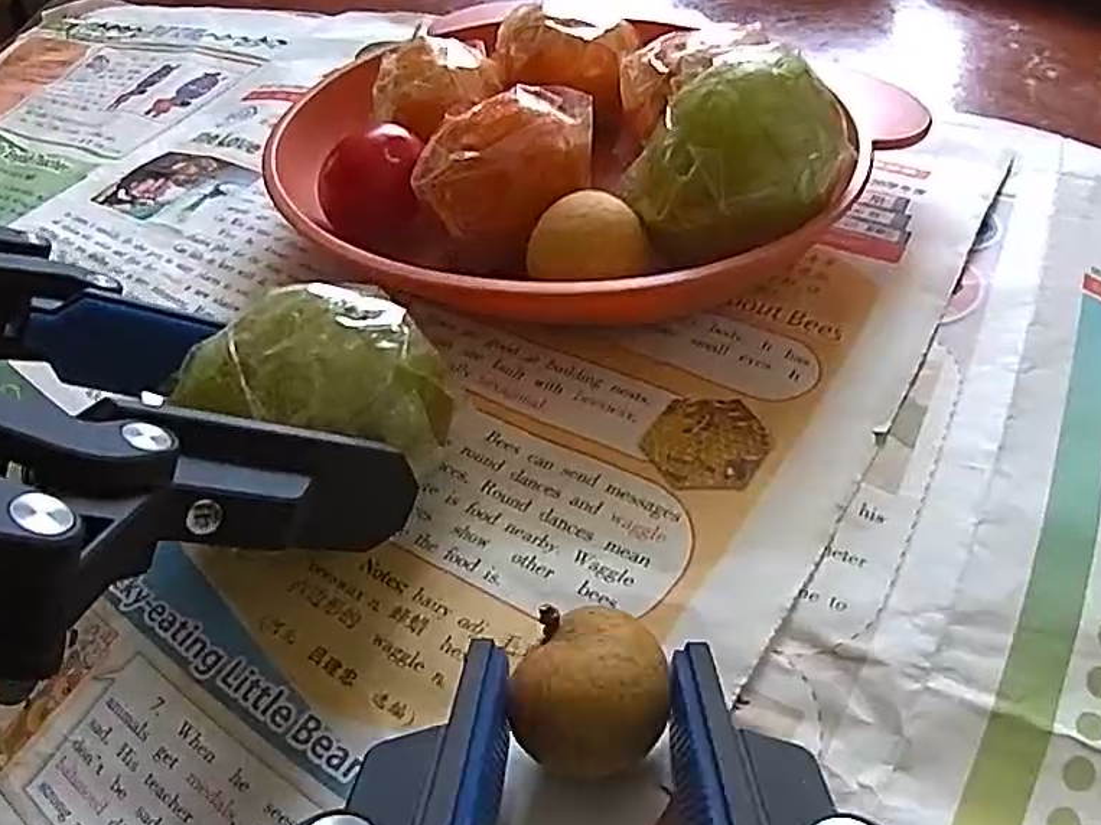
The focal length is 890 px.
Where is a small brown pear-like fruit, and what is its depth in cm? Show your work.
Position in the image: (593, 684)
Opposite edges: (588, 607), (588, 778)
Span in pixels = 778 - 607 = 171 px
Physical span ≈ 2.3 cm
Depth = focal length × physical span / span in pixels = 890 × 2.3 / 171 = 12.0 cm
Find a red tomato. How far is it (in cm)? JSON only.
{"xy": [368, 202], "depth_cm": 19.6}
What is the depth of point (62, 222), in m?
0.251
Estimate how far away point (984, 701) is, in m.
0.127
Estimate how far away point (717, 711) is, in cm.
10.2
